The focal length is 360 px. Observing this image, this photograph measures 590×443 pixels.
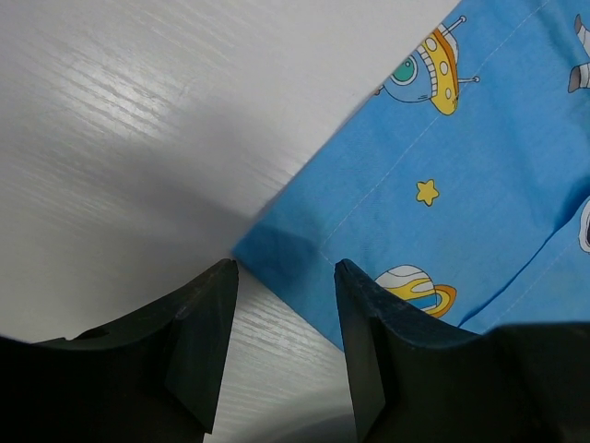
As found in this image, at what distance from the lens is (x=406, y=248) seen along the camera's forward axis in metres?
0.17

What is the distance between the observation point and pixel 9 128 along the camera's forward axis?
0.390 feet

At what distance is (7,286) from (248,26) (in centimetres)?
12.9

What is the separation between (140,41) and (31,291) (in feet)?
0.32

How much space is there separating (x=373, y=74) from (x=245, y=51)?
0.06 m

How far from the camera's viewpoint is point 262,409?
6.51 inches

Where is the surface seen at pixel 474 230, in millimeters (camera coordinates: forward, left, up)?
(182, -90, -2)

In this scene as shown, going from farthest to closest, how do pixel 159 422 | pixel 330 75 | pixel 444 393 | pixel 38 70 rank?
pixel 330 75, pixel 38 70, pixel 159 422, pixel 444 393

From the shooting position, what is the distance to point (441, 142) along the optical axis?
167mm

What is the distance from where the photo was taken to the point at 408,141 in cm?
16.2

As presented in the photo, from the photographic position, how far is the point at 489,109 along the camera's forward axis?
6.79 inches

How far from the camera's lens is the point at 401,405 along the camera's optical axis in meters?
0.06

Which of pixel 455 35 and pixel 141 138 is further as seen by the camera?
pixel 455 35

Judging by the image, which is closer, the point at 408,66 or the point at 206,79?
the point at 206,79

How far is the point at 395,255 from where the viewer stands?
171mm

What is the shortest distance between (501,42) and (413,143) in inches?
2.57

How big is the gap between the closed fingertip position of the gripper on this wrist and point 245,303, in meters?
0.02

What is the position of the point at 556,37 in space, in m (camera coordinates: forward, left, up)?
(0.177, -0.128, 0.094)

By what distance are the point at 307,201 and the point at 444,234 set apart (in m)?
0.07

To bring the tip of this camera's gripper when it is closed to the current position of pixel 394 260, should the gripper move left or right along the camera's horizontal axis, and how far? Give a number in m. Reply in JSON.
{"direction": "right", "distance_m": 0.052}

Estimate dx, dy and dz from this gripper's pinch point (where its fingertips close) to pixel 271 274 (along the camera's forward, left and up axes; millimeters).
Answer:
(6, 5, -4)

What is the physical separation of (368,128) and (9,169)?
0.442ft

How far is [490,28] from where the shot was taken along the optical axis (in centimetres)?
16.5

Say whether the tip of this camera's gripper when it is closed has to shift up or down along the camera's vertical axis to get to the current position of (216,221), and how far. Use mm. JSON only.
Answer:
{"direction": "up", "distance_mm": 18}

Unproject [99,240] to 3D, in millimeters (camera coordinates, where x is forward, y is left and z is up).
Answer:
(133, 74, -5)

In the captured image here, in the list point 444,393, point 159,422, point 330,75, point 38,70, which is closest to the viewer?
point 444,393

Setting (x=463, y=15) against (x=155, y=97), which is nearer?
(x=155, y=97)
